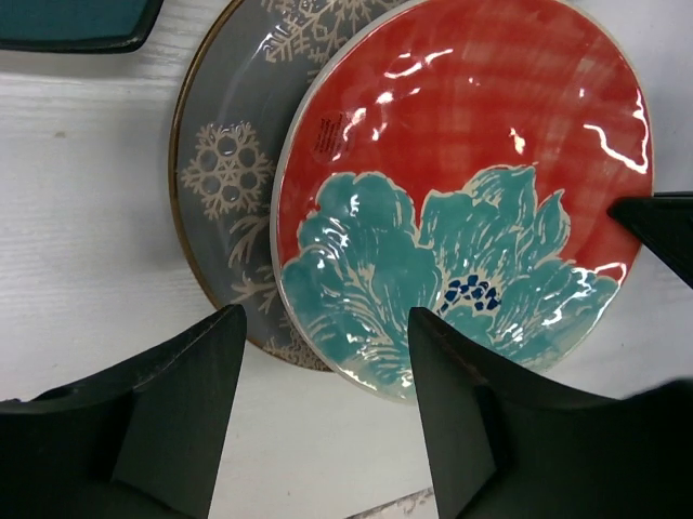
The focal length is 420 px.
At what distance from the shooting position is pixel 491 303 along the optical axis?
10.02 inches

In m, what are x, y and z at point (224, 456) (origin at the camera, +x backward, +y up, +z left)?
(-0.250, -0.114, 0.070)

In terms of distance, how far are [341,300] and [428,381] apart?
10.6 cm

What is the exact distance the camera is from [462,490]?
8.6 centimetres

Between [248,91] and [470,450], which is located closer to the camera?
[470,450]

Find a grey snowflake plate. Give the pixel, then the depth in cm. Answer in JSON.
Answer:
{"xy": [222, 174], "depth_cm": 18.5}

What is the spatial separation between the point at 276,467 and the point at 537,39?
0.936ft

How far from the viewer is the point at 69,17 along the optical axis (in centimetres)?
11.8

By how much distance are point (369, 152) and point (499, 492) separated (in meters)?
0.162

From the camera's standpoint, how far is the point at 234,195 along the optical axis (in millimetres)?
191

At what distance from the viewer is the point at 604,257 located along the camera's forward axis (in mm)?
256

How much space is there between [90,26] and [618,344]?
0.462 metres

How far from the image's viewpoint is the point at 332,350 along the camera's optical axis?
22.2 cm

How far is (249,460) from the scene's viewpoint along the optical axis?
0.851 feet

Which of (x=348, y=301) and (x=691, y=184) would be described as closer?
(x=348, y=301)

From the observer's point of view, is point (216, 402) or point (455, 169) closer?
point (216, 402)

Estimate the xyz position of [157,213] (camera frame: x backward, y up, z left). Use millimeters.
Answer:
(-191, 24, 83)

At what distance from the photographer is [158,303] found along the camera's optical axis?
0.670 feet
